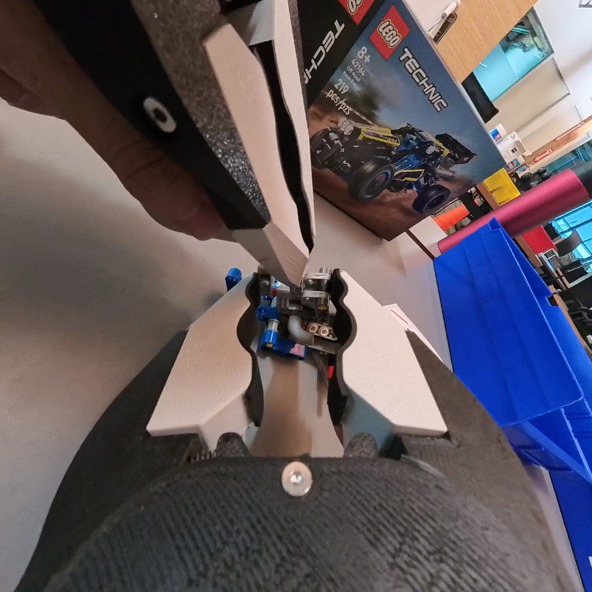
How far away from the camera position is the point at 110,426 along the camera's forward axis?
2.43 inches

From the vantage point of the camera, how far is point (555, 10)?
4.460 m

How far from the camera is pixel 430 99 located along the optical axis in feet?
0.696

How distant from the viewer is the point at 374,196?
0.290 meters

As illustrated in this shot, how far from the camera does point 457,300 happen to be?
366 mm

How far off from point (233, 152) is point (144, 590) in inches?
3.08

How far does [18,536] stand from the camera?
7.9 centimetres

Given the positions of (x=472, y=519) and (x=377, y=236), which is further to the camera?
(x=377, y=236)

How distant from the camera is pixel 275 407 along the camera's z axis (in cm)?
15.1

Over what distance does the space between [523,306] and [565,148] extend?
23.752 feet

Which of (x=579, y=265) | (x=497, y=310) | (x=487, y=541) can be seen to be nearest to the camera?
(x=487, y=541)

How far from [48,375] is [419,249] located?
1.526 feet

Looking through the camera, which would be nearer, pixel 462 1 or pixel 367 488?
pixel 367 488

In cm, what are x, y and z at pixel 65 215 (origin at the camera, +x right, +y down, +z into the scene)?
(-11.1, -3.9, 12.5)

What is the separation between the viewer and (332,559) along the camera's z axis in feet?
0.131

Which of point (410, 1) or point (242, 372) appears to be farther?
point (410, 1)

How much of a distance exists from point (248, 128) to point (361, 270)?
23.6 centimetres

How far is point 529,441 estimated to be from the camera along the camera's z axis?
0.259 m

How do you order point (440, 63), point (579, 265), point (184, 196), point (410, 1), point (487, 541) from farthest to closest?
1. point (579, 265)
2. point (410, 1)
3. point (440, 63)
4. point (184, 196)
5. point (487, 541)

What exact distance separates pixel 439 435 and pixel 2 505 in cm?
13.1

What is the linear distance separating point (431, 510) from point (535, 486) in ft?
1.444

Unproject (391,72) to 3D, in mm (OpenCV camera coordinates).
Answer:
(73, -169, 197)

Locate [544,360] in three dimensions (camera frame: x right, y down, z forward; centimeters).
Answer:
(23.5, 6.1, 24.3)
